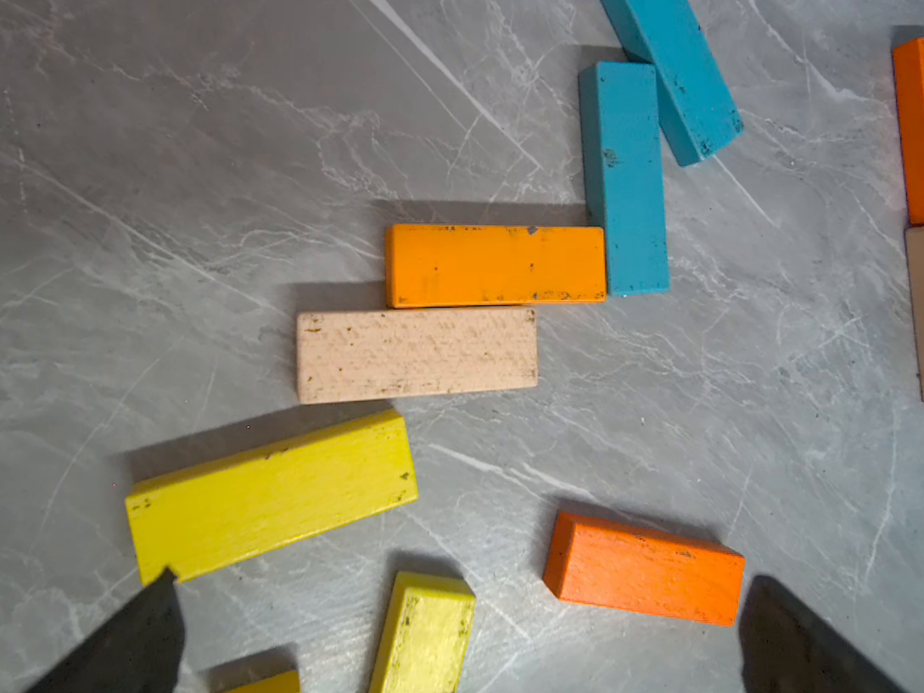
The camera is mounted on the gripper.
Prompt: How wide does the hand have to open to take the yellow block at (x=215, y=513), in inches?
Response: 1.2 in.

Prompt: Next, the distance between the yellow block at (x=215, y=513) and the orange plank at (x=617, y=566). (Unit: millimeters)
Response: 151 mm.

